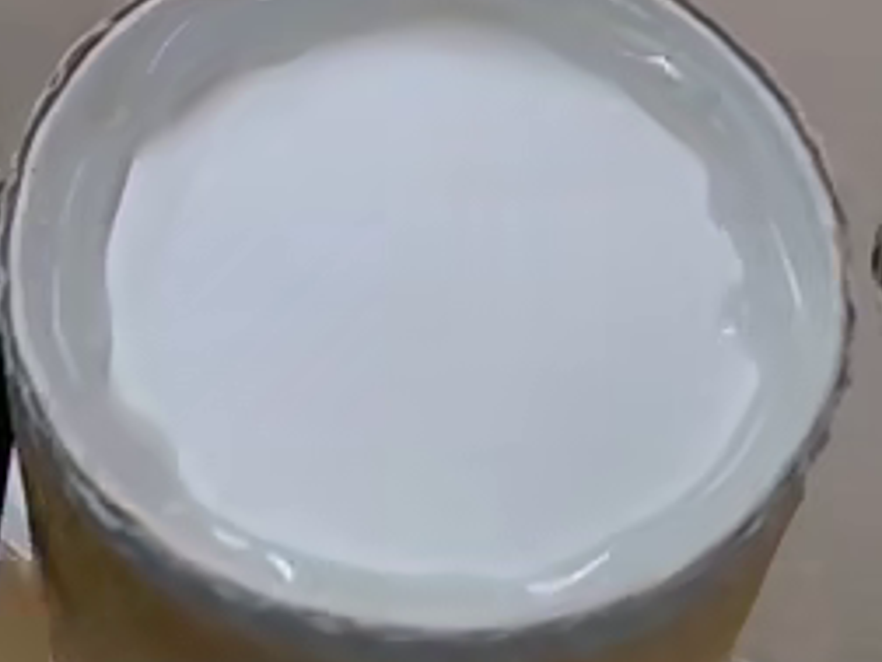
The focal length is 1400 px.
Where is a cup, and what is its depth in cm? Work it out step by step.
Position in the image: (428, 306)
Opposite edges: (2, 227), (801, 476)
Apparent size = √((801 - 2)² + (476 - 227)²) = 837 px
Real size ≈ 4.8 cm
Distance = focal length × real size / apparent size = 1400 × 4.8 / 837 = 8.0 cm
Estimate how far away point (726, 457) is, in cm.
7.8
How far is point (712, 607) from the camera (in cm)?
8.1
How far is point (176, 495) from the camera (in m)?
0.07
